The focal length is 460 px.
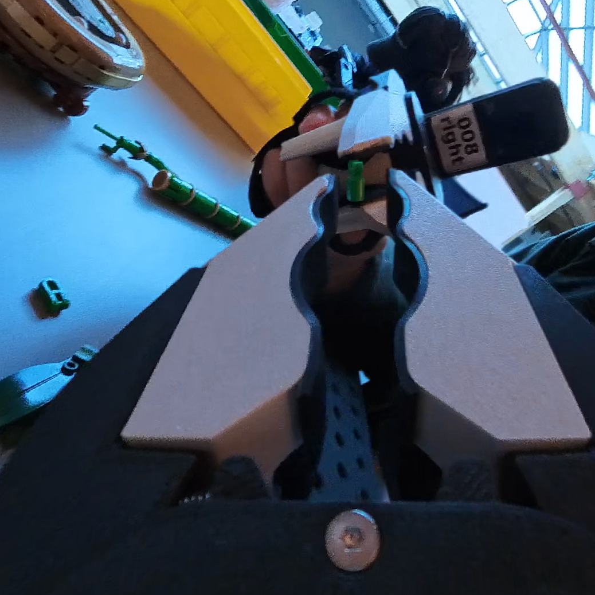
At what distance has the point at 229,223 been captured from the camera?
0.38 meters

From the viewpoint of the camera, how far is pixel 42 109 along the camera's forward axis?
0.29 meters

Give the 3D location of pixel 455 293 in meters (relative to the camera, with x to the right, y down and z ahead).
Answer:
(0.030, -0.001, 0.085)

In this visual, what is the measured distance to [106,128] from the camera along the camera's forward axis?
33.3 cm

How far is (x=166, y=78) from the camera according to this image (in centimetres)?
51.0

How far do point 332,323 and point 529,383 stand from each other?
323mm

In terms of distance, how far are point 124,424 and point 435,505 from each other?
0.147 feet

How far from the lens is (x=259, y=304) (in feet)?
0.29

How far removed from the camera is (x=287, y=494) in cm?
22.5

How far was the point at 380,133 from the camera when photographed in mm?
163

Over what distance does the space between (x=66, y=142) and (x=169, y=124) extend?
0.545 feet

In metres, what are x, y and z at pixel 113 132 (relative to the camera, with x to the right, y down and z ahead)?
(-0.129, -0.122, 0.338)

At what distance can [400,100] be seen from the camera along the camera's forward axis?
216mm

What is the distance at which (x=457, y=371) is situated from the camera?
73mm

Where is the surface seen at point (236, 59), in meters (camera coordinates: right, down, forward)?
(-0.073, -0.295, 0.542)
